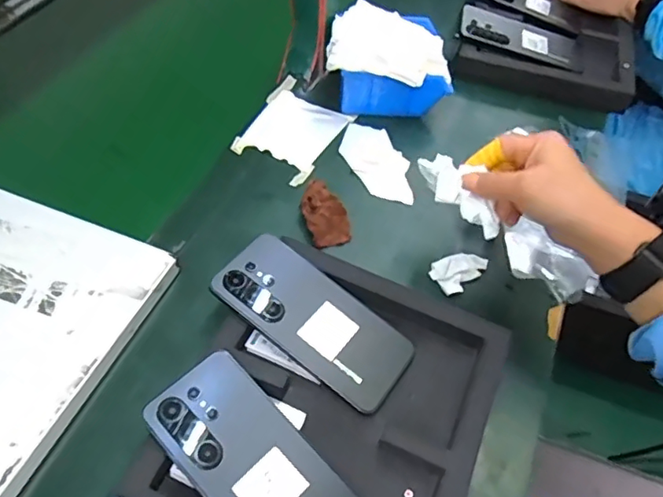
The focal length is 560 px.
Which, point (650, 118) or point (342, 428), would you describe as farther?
point (650, 118)

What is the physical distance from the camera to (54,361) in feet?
1.445

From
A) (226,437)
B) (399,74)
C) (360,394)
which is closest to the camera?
(226,437)

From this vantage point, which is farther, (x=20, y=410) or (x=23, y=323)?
(x=23, y=323)

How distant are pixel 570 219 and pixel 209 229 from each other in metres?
0.330

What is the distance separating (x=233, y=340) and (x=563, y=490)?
33.81 inches

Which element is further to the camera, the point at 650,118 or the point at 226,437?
the point at 650,118

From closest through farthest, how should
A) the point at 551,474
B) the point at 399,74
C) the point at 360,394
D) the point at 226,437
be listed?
1. the point at 226,437
2. the point at 360,394
3. the point at 399,74
4. the point at 551,474

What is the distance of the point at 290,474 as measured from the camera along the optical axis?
391mm

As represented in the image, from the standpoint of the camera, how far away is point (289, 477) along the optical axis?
390 mm

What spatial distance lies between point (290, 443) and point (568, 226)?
0.264 m

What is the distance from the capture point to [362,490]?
0.409 meters

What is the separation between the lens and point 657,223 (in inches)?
16.43

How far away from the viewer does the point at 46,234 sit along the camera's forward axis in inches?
20.48

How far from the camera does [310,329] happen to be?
1.500 feet

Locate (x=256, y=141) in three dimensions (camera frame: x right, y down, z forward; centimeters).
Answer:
(-8.5, -12.2, 63.2)

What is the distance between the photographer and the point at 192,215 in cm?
57.5

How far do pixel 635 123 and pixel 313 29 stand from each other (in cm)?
55.2

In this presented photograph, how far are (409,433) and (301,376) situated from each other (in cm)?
9.7

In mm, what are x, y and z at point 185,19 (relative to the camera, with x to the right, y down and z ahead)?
(-392, -615, 1497)

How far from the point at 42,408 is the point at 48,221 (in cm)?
19.2

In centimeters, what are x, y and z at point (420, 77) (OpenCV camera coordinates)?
(9.9, -19.1, 62.5)

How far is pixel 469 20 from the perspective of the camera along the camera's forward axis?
74.7 centimetres
